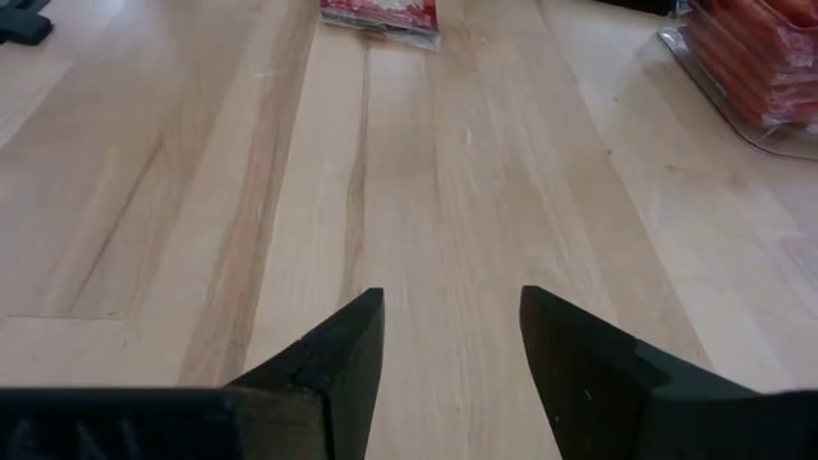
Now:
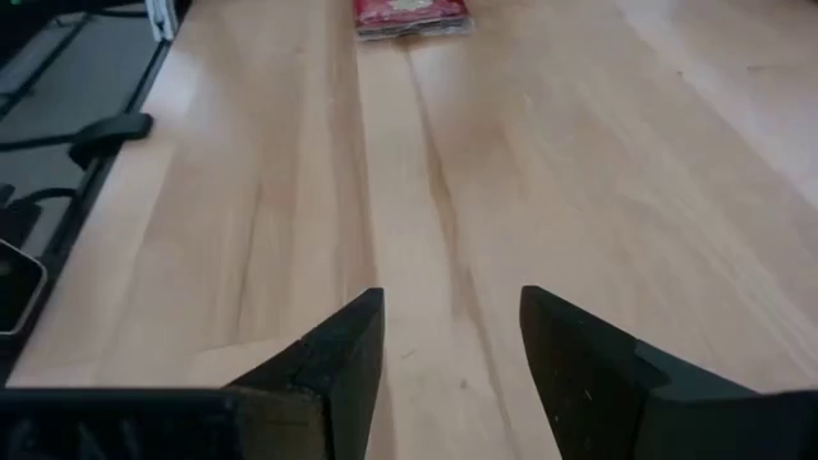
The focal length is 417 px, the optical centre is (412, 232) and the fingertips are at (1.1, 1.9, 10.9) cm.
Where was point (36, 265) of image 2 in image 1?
out of view
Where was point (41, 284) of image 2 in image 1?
out of view
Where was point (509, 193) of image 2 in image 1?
[424, 221]
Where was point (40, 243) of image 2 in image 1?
out of view
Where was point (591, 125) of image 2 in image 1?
[519, 176]
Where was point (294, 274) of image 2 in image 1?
[169, 251]
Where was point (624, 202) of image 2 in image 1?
[529, 261]
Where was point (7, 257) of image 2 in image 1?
out of view
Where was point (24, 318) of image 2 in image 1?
out of view
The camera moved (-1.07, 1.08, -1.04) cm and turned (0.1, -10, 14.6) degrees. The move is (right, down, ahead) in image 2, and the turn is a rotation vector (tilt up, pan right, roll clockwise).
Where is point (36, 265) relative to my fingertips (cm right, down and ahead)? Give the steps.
Match in image 1: out of view, so can't triangulate
Depth ≈ 22.1 cm
Right of the camera ≈ -20.2 cm
Down from the camera ≈ 1.7 cm
Offset = (right, down, depth) - fingertips = (-20.2, 1.7, 22.1) - (1.1, 1.9, 10.9) = (-21.3, -0.2, 11.2) cm
Between the fingers? no
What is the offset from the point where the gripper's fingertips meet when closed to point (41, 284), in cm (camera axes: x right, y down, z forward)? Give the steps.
Match in image 1: out of view, so can't triangulate
Depth ≈ 22.3 cm
Right of the camera ≈ -20.1 cm
Down from the camera ≈ 2.8 cm
Offset = (right, down, depth) - fingertips = (-20.1, 2.8, 22.3) - (1.1, 1.9, 10.9) = (-21.2, 0.9, 11.4) cm
Between the fingers? no
